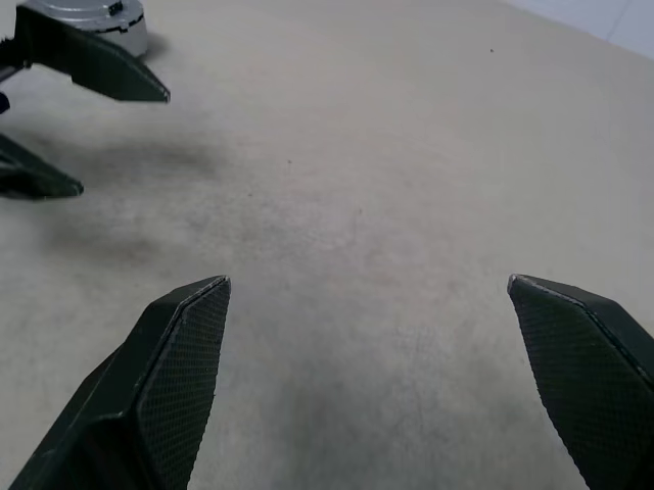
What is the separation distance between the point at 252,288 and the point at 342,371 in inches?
2.01

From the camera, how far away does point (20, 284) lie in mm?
160

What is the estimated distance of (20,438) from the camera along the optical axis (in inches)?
4.86

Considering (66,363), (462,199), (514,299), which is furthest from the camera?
(462,199)

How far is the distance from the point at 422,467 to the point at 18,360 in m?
0.141

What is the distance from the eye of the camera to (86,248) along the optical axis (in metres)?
0.176

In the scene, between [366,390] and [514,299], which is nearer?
[514,299]

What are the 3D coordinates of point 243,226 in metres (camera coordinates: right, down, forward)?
(-0.038, -0.011, 0.193)

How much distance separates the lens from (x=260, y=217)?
0.198 meters

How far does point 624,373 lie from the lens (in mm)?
62

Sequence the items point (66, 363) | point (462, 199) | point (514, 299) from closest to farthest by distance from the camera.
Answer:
point (514, 299), point (66, 363), point (462, 199)

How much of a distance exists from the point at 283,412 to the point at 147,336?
8.1 cm

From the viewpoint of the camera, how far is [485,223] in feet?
0.673

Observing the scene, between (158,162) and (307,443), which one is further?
(158,162)

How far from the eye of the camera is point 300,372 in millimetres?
145

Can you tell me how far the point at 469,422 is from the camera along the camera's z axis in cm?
13.5

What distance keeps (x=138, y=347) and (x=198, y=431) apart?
2.1 cm

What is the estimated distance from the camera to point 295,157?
0.767ft

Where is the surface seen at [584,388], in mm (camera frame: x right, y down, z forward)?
(45, 24, 70)

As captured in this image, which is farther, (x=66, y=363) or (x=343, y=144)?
(x=343, y=144)

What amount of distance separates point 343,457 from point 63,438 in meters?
0.094

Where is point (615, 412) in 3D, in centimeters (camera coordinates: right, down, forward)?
(4.6, 2.6, 6.3)

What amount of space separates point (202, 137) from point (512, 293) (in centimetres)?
19.7
